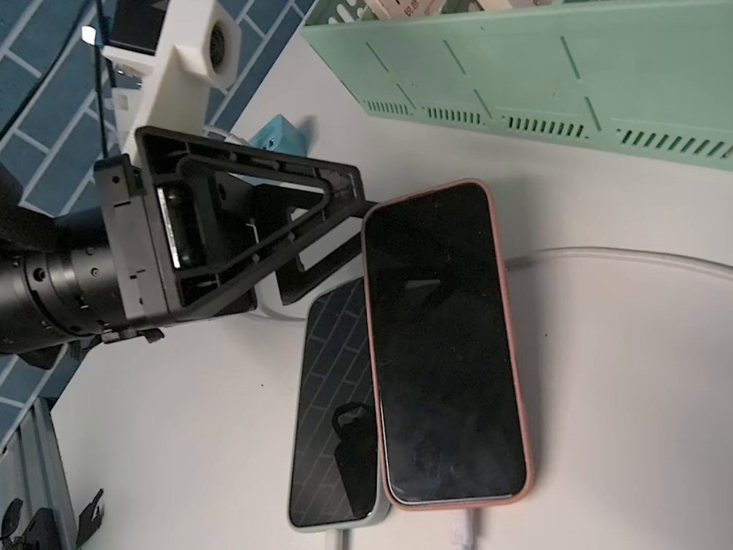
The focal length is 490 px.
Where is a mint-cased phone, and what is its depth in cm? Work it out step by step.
Position in the image: (334, 409)
Edge pixels: (314, 305), (340, 526)
Apparent size = sqrt((340 - 314)**2 + (526 - 305)**2) = 223 px
Real size ~ 14.0 cm
Depth = focal length * real size / apparent size = 490 * 14.0 / 223 = 30.8 cm
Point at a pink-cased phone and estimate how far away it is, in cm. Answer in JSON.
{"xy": [443, 349], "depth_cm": 23.7}
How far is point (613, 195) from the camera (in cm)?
26.6
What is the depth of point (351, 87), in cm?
40.9
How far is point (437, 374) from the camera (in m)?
0.235
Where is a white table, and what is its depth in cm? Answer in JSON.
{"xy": [654, 462], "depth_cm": 20.2}
